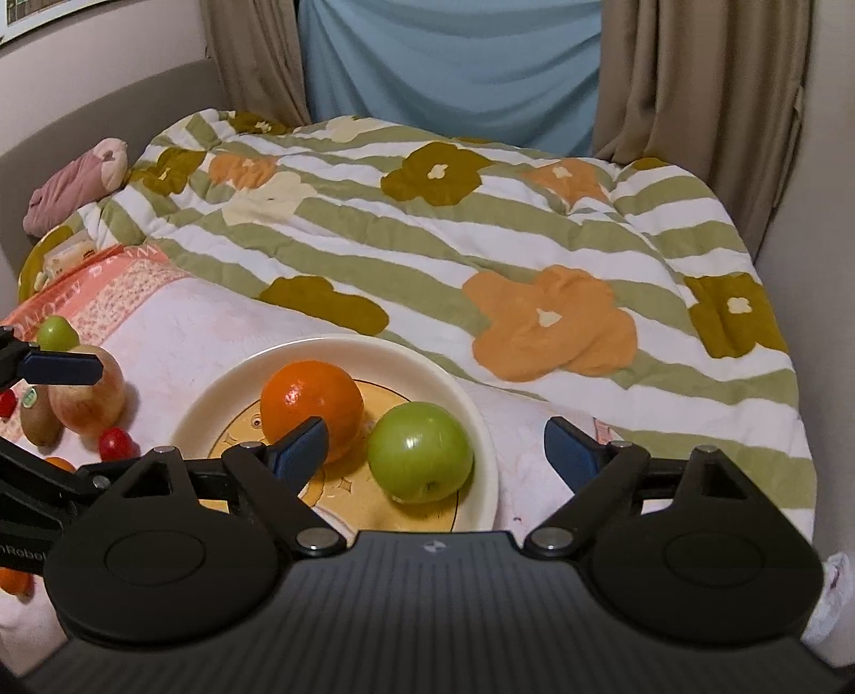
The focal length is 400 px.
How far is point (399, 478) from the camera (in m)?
0.186
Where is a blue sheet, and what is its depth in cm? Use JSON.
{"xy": [503, 71], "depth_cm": 113.4}
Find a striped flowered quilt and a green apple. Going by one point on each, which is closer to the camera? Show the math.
Striped flowered quilt: at (604, 290), depth ≈ 60.2 cm
Green apple: at (420, 449), depth ≈ 18.6 cm
Depths: 18.6 < 60.2
Closer to the camera: green apple
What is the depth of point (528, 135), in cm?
125.4
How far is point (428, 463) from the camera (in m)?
0.184
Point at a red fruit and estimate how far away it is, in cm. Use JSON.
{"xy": [114, 444], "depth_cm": 20.7}
